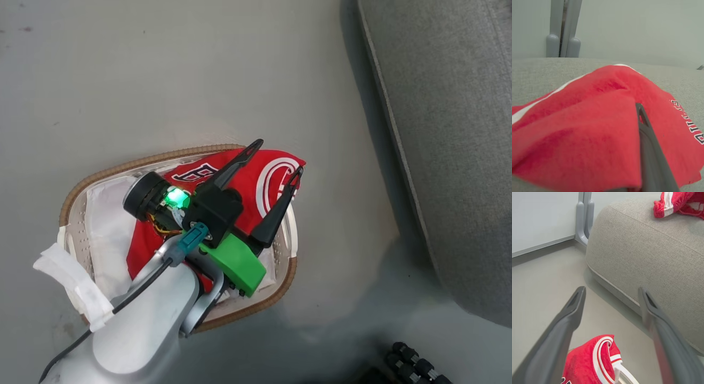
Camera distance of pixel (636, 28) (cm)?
About 51.7 cm from the camera.
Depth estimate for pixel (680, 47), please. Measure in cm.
Close to 67.5 cm.
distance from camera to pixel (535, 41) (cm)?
The depth is 47.0 cm.
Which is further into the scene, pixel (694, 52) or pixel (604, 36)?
It's pixel (694, 52).
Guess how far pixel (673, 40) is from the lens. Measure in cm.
Roughly 62.2 cm from the viewpoint.
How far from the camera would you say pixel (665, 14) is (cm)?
49.4 cm, roughly.
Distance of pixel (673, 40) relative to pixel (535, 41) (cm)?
Close to 60.4 cm.
